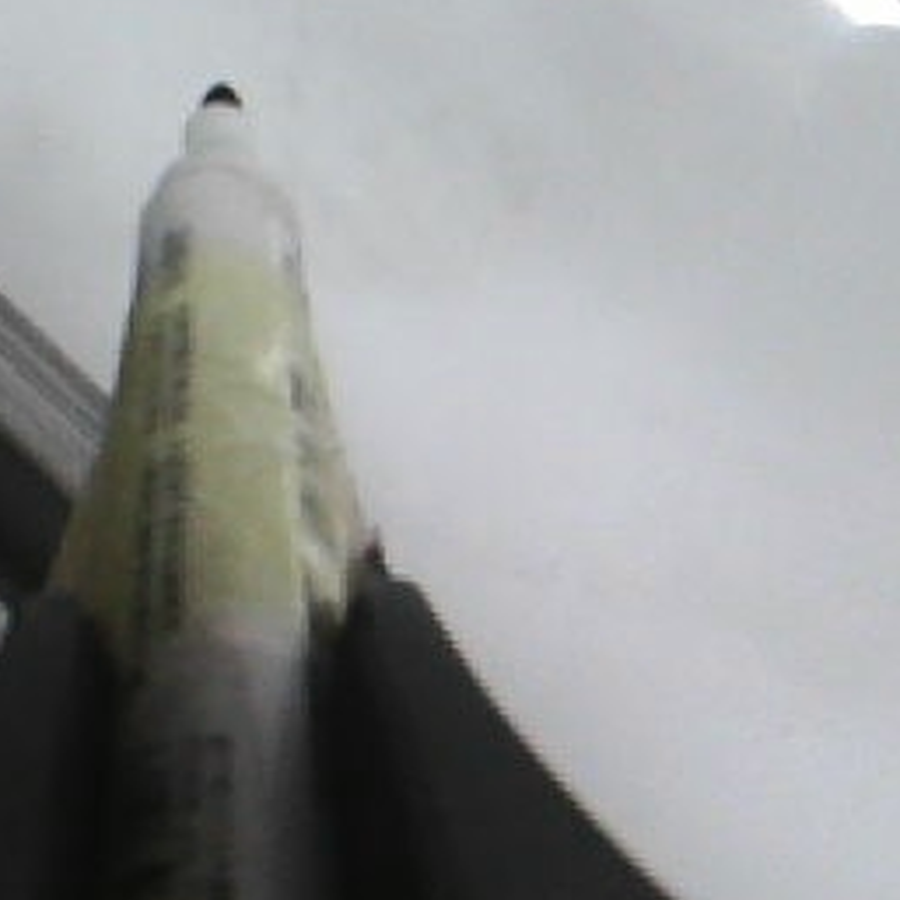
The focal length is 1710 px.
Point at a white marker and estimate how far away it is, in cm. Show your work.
Pixel: (211, 555)
Opposite edges: (84, 603), (335, 617)
Span in the image = sqrt((335 - 84)^2 + (617 - 603)^2) = 251 px
Actual span: about 1.7 cm
Distance from the camera = focal length * actual span / span in the image = 1710 * 1.7 / 251 = 11.6 cm
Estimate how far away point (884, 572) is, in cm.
25.6
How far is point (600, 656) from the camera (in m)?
0.279
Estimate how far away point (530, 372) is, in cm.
27.3
